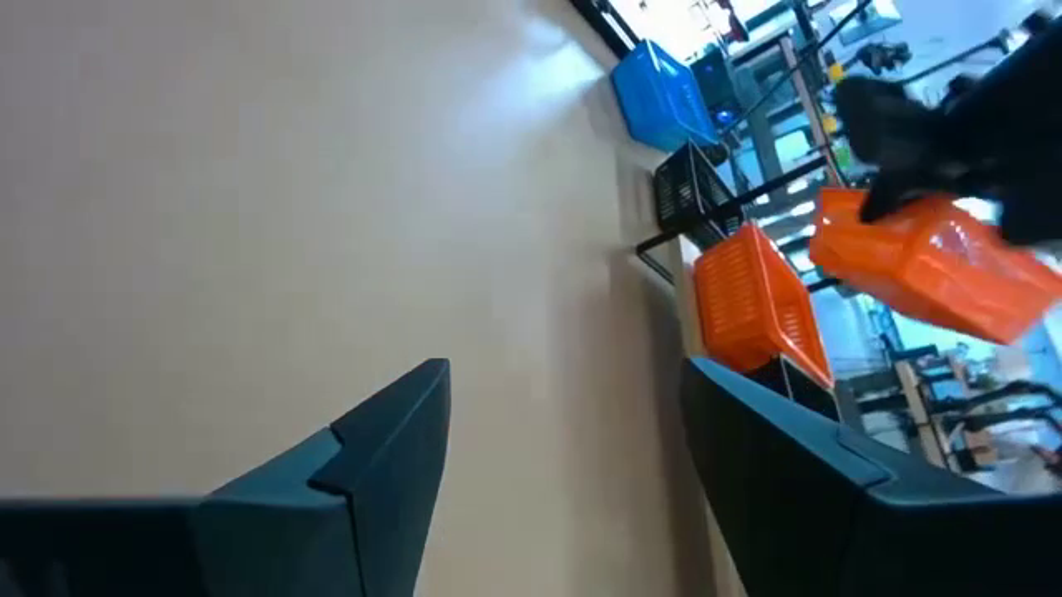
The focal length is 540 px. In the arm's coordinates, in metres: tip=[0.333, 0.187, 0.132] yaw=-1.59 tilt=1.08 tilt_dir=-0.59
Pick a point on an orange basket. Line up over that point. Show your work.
Orange basket: at (926, 259)
Where the gripper would land: (271, 475)
Error right in the image: about 0.298 m
Error up in the image: about 0.145 m
Image right, in the arm's axes = (cos(yaw), sin(yaw)) = (cos(-1.59), sin(-1.59)) = (-0.019, -1.000)
Image up, in the arm's axes = (-sin(yaw), cos(yaw)) = (1.000, -0.019)
Move = error right * image right + error up * image up = 0.298 * (-0.019, -1.000) + 0.145 * (1.000, -0.019) = (0.139, -0.301) m
New position = tip + move = (0.333, 0.187) + (0.139, -0.301) = (0.472, -0.114) m
Length of the move = sqrt(0.139^2 + (-0.301)^2) = 0.332 m
Lined up already (within 0.02 m)? 0.332 >= 0.02, so no
